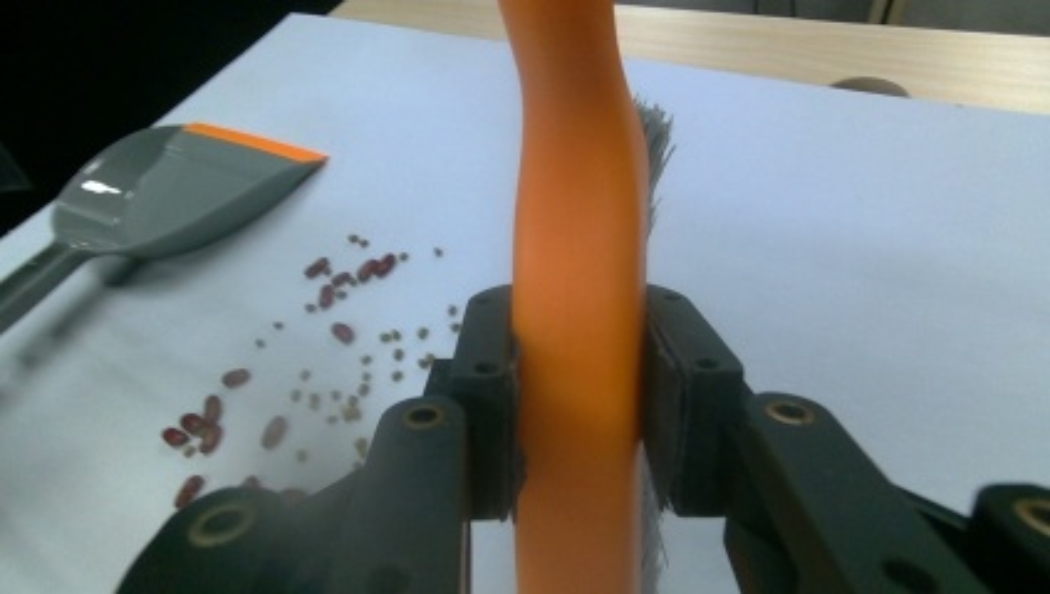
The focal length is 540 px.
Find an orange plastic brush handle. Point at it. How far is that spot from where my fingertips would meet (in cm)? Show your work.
Where the fingertips would meet: pixel (566, 327), depth: about 11.2 cm
Orange plastic brush handle: pixel (580, 223), depth: about 8.3 cm
Forward = object depth - fingertip depth = 8.3 - 11.2 = -2.9 cm
Right of the fingertips: about 0.0 cm
Down from the fingertips: about -1.8 cm
Total distance = sqrt(forward^2 + right^2 + down^2) = sqrt((-2.9)^2 + 0.0^2 + (-1.8)^2) = 3.4 cm
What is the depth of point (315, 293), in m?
0.319
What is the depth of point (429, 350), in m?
0.275
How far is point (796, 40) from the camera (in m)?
0.381
